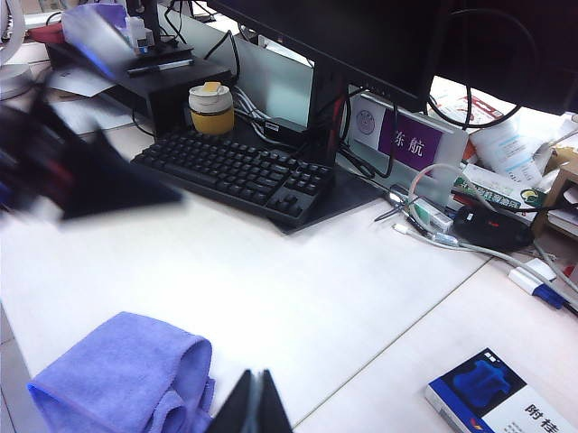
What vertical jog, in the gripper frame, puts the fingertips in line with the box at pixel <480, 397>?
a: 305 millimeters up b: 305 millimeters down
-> b
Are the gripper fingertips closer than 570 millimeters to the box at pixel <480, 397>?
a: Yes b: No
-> a
